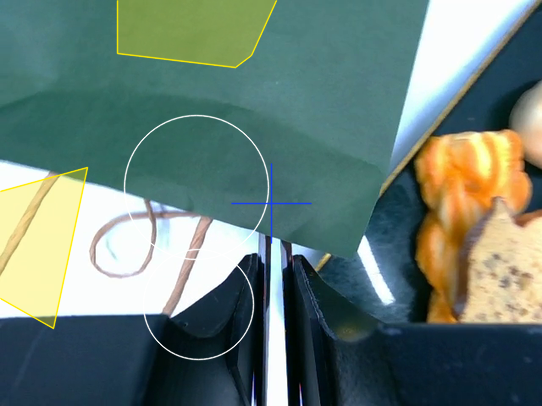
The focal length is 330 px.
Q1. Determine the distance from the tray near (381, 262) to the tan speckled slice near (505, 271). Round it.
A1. Close to 3 in.

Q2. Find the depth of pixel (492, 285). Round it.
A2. It's 7 in away.

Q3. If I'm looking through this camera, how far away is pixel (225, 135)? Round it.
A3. Maybe 5 in.

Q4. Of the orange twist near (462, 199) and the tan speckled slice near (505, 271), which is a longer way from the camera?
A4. That's the orange twist.

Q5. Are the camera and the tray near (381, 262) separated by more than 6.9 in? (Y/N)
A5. Y

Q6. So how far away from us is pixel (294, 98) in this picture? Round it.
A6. It's roughly 5 in from the lens.

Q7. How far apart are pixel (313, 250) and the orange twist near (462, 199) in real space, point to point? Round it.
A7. Approximately 4 in.

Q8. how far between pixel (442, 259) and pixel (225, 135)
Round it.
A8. It comes to 7 in.

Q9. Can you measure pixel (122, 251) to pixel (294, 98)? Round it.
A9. Straight line: 7 in.

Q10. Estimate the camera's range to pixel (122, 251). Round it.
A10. Around 10 in.

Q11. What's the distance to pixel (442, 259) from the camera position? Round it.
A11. 9 in, roughly.

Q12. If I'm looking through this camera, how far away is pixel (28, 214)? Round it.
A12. Maybe 10 in.

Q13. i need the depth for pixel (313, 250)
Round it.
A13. The camera is 10 in from pixel (313, 250).

